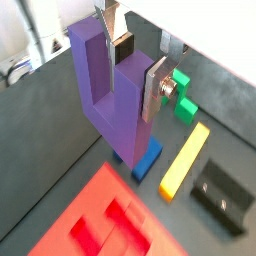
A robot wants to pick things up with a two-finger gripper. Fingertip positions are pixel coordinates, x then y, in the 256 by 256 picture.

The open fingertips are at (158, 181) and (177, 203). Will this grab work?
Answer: No

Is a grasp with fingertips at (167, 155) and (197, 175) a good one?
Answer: Yes

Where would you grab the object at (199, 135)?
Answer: [[175, 154], [193, 171]]

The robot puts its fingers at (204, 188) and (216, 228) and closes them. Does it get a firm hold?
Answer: Yes

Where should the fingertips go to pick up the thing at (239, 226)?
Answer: [[211, 225], [217, 199]]

